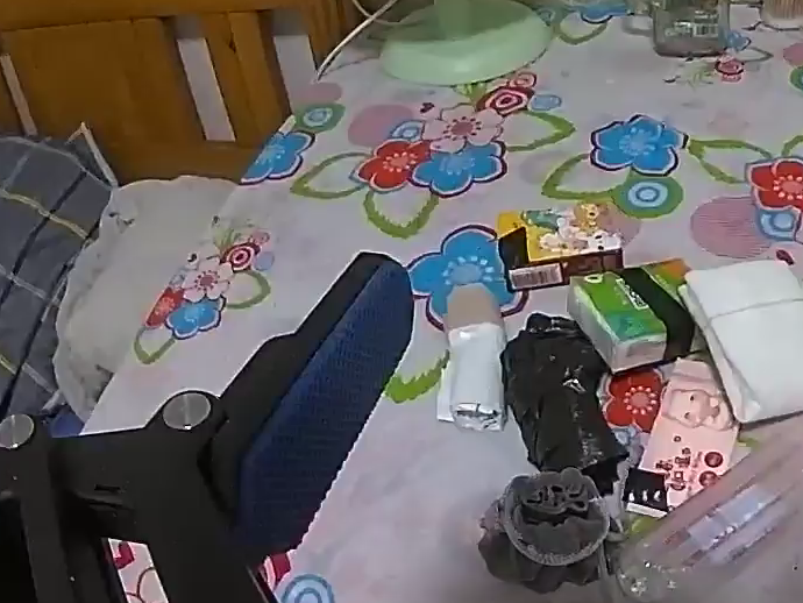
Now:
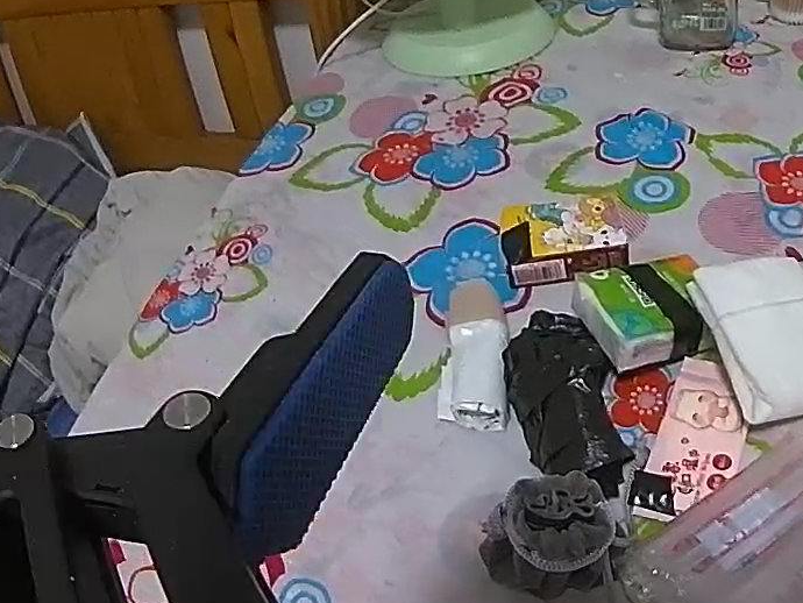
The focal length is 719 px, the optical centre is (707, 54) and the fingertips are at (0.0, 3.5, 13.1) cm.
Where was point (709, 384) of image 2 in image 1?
[700, 384]
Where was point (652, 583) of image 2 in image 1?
[645, 576]
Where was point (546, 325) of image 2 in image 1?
[542, 327]
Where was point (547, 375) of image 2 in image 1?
[543, 376]
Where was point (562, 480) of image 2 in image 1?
[557, 476]
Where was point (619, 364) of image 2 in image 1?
[614, 365]
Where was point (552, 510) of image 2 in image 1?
[547, 505]
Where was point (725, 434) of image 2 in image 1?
[716, 432]
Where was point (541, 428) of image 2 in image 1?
[538, 427]
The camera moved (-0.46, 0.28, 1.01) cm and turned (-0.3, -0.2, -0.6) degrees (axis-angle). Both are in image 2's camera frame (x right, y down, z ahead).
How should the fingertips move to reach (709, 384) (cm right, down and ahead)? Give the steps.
In image 1: (700, 384)
Lens distortion: large, but it has little effect on this depth
With the camera's turn undone = (700, 384) rotated by (0.3, 0.2, 0.6) degrees = (699, 379)
Shift in x = 699 - 709 = -10 px
Pixels from centre = 699 - 707 = -8 px
Depth = (focal length * move right - pixels from centre * move ahead) / shift = (719 * (-0.46) - (-8) * 1.01) / (-10) = (-330.74 - (-8.08)) / (-10) = -322.66 / (-10) = 32.3 cm
Right of the camera ≈ 0.1 cm
Down from the camera ≈ 16.0 cm
From the fingertips = (right, down, depth) - fingertips = (0.1, 16.0, 32.3) - (0.0, 3.5, 13.1) = (0.1, 12.5, 19.2) cm
If I closed now, would that point be between the fingertips? no
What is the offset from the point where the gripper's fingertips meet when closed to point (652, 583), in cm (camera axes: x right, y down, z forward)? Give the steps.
In image 1: (645, 576)
Lens distortion: large, but it has little effect on this depth
With the camera's turn undone = (645, 576) rotated by (0.3, 0.2, 0.6) degrees = (642, 569)
Shift in y = 569 - 583 = -14 px
Pixels from centre = 569 - 54 = 515 px
Depth = (focal length * move down - pixels from centre * move ahead) / shift = (719 * 0.28 - 515 * 1.01) / (-14) = (201.32 - 520.15) / (-14) = -318.83 / (-14) = 22.8 cm
Right of the camera ≈ -2.2 cm
Down from the camera ≈ 21.0 cm
From the fingertips = (right, down, depth) - fingertips = (-2.2, 21.0, 22.8) - (0.0, 3.5, 13.1) = (-2.2, 17.5, 9.7) cm
If I closed now, would that point be between the fingertips? no
